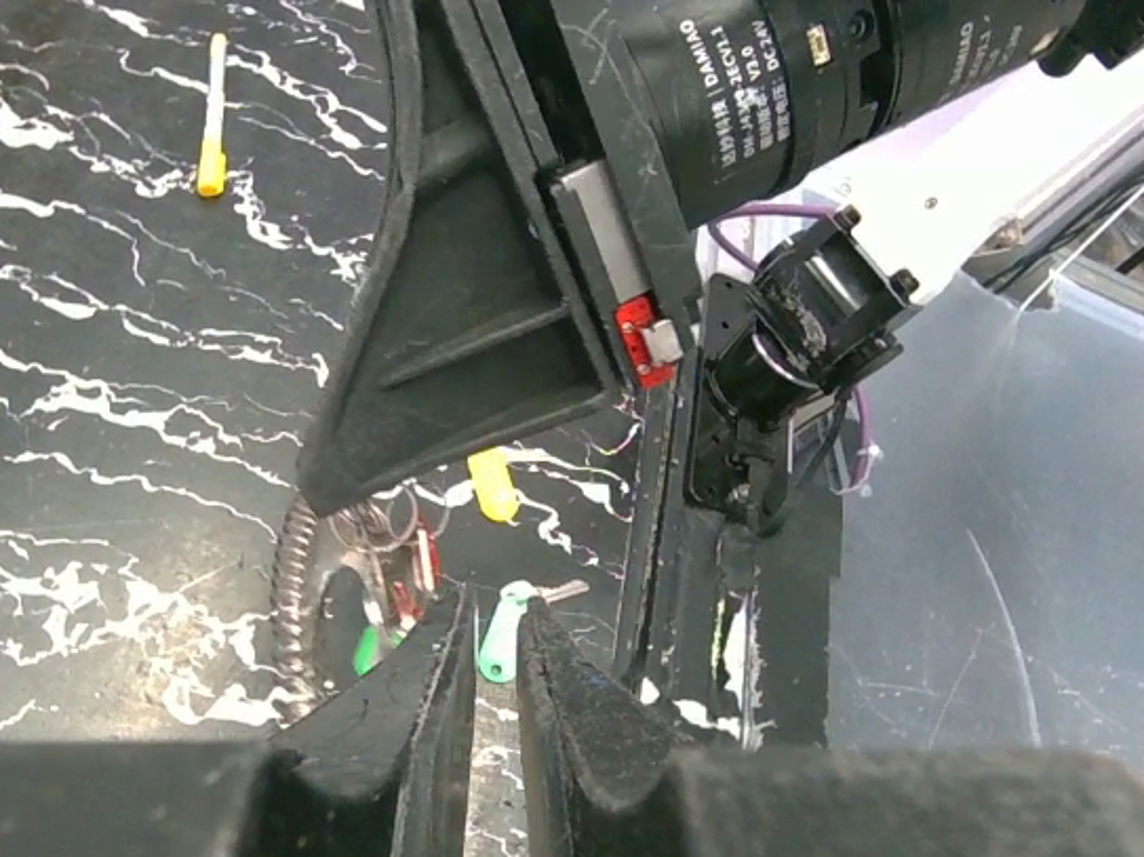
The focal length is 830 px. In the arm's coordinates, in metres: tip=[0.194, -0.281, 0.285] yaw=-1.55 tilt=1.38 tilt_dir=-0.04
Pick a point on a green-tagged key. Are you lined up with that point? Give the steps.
Green-tagged key: at (498, 660)
Going straight down, the gripper lands at: (304, 809)
Error right in the image ≈ 0.089 m
Error up in the image ≈ 0.078 m
Image right, in the arm's axes = (cos(yaw), sin(yaw)) = (cos(-1.55), sin(-1.55)) = (0.021, -1.000)
Image up, in the arm's axes = (-sin(yaw), cos(yaw)) = (1.000, 0.021)
Move = error right · image right + error up · image up = 0.089 · (0.021, -1.000) + 0.078 · (1.000, 0.021) = (0.080, -0.087) m
Target = tip + move = (0.194, -0.281) + (0.080, -0.087) = (0.274, -0.368) m
Length of the move = √(0.080² + (-0.087)²) = 0.118 m
Lined up (within 0.02 m)? 0.118 ≥ 0.02, so no
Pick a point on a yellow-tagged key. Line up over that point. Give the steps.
Yellow-tagged key: at (498, 497)
Going straight down, the gripper lands at: (304, 809)
Error right in the image ≈ 0.088 m
Error up in the image ≈ 0.172 m
Image right, in the arm's axes = (cos(yaw), sin(yaw)) = (cos(-1.55), sin(-1.55)) = (0.021, -1.000)
Image up, in the arm's axes = (-sin(yaw), cos(yaw)) = (1.000, 0.021)
Move = error right · image right + error up · image up = 0.088 · (0.021, -1.000) + 0.172 · (1.000, 0.021) = (0.174, -0.084) m
Target = tip + move = (0.194, -0.281) + (0.174, -0.084) = (0.368, -0.365) m
Length of the move = √(0.174² + (-0.084)²) = 0.193 m
Lined up already (within 0.02 m)? 0.193 ≥ 0.02, so no
